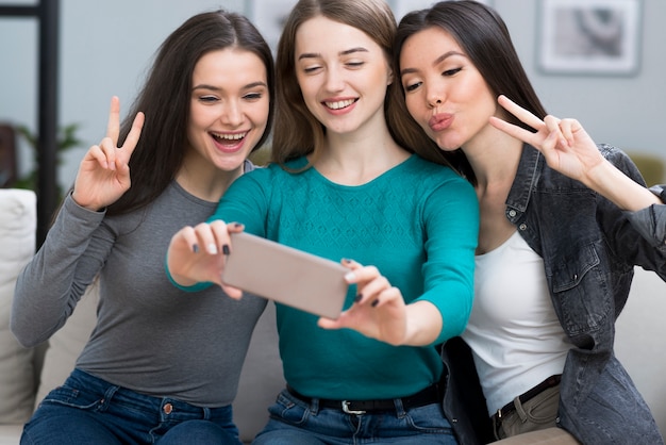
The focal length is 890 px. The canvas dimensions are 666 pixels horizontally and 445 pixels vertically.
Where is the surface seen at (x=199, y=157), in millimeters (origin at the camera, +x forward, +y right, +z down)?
(1801, -270, -132)

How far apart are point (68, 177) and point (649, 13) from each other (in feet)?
13.9

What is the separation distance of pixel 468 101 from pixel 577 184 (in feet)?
0.84

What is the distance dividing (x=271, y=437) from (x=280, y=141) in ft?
1.91

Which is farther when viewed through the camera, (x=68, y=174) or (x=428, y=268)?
(x=68, y=174)

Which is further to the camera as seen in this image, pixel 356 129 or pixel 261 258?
pixel 356 129

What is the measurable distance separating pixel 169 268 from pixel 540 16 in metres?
5.35

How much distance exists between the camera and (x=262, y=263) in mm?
1259

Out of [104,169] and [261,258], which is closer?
[261,258]

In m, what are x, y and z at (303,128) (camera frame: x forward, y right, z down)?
(1.79, -0.06, -0.19)

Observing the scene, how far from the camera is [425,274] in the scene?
59.6 inches

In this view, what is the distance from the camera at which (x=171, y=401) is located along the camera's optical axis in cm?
171

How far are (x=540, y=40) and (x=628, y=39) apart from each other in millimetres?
634

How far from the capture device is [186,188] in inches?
69.9

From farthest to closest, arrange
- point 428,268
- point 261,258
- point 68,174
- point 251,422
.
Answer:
point 68,174, point 251,422, point 428,268, point 261,258

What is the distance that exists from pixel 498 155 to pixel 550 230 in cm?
18

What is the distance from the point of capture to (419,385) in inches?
64.6

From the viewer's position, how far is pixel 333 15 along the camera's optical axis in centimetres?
163

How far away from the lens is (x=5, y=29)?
6.03 metres

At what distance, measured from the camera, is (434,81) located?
1617mm

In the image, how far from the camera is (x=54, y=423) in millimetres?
1618

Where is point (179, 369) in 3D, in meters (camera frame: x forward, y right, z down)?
(1.72, -0.30, 0.28)

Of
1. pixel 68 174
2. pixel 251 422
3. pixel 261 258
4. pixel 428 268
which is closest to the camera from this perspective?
pixel 261 258
